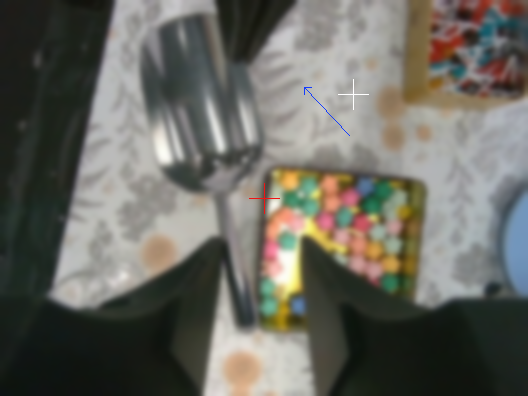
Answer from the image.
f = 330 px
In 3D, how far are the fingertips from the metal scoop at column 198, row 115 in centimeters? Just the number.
6.8
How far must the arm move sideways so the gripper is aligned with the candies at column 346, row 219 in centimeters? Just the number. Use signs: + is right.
9.4
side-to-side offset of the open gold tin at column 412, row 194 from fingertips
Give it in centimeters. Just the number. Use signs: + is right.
16.7
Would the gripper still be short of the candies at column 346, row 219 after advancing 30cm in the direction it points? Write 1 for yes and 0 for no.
0
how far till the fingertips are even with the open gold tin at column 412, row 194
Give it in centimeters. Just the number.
15.9
